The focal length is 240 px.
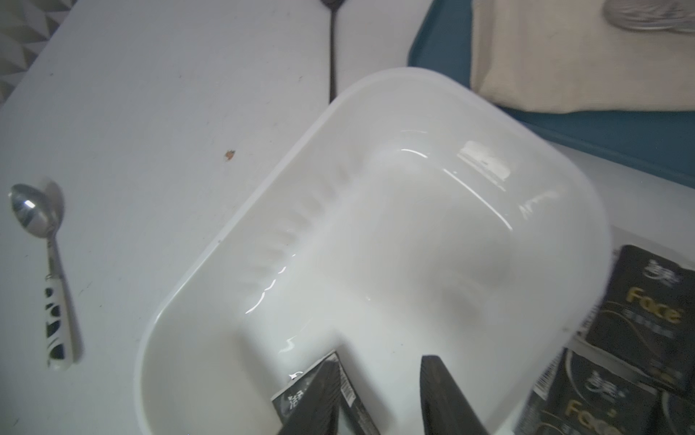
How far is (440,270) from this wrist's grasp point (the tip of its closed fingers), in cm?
9.7

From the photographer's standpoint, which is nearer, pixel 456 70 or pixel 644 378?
pixel 644 378

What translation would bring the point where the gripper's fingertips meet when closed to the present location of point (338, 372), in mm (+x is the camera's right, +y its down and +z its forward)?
(-14, 24, 38)

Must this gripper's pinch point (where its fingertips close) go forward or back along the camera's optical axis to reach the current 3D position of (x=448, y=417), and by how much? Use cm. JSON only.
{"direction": "back", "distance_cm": 3.5}

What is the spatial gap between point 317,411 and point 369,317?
100mm

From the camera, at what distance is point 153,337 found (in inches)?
5.45

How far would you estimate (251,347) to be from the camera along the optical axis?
18.3 cm

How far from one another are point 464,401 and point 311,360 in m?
0.138

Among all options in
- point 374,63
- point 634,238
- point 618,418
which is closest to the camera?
point 618,418

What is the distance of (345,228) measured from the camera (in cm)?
18.9

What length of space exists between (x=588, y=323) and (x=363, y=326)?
0.452ft

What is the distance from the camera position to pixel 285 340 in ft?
0.600

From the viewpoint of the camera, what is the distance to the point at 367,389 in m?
0.168

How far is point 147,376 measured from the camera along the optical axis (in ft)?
0.439

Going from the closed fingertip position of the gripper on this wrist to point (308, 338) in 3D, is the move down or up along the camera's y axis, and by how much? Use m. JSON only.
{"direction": "down", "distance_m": 0.027}

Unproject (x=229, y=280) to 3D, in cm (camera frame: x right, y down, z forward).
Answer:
(-9.1, 3.5, 16.6)

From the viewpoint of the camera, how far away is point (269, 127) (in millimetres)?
222

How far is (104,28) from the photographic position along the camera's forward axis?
0.285 meters

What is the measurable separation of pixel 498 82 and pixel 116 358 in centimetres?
36.4

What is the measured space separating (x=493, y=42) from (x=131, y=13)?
390 mm

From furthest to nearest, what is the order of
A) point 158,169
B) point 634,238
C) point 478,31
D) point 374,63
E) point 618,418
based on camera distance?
point 158,169, point 374,63, point 478,31, point 634,238, point 618,418

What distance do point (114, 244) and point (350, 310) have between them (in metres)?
0.237

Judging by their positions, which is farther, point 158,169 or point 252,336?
point 158,169

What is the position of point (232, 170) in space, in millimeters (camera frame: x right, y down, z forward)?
(-119, -47, 222)

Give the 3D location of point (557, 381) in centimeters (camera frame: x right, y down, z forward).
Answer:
(11.3, 8.4, 14.1)

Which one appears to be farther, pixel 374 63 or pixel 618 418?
pixel 374 63

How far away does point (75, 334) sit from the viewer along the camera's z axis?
21.9cm
